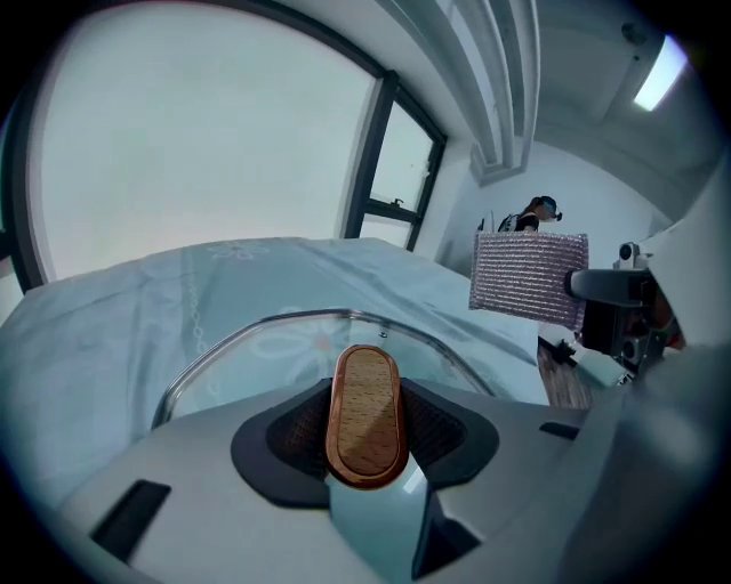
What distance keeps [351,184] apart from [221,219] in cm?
72.9

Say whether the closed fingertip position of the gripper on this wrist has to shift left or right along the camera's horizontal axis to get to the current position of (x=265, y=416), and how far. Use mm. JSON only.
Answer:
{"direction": "left", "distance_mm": 46}

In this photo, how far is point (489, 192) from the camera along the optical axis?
176.1cm

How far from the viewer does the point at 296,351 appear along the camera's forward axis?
174 millimetres

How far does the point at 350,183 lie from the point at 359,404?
3.694ft

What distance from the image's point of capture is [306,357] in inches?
6.76

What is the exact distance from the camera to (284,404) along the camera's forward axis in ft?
0.212

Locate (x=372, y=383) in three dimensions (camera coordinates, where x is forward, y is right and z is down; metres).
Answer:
(0.094, 0.004, 0.053)

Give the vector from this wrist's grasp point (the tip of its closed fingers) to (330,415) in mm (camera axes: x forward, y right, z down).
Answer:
(-31, -26, 11)

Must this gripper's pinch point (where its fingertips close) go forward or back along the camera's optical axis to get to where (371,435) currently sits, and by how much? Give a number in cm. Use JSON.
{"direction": "back", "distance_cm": 3.7}

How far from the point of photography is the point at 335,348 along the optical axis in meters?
0.192

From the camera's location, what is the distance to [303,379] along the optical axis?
149 millimetres

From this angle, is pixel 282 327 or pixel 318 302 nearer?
pixel 282 327

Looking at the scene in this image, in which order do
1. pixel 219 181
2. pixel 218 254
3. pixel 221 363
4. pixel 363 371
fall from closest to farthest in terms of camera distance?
pixel 363 371, pixel 221 363, pixel 218 254, pixel 219 181

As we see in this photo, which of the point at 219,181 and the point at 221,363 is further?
the point at 219,181

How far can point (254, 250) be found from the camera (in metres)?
0.388

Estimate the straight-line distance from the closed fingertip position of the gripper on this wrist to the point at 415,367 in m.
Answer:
0.100

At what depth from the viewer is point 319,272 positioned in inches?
14.13

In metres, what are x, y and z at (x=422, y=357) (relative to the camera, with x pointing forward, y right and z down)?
(0.209, 0.073, 0.082)

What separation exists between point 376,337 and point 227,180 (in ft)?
2.744

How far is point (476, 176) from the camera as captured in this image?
1543mm

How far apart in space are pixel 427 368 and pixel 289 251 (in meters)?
0.419

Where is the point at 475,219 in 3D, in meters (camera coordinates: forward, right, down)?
(1.961, 1.465, -0.994)

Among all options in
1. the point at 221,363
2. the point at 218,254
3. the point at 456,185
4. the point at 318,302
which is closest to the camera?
the point at 221,363

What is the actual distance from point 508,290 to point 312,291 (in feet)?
0.905

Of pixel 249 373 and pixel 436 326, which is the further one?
pixel 436 326

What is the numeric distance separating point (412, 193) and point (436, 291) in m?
1.367
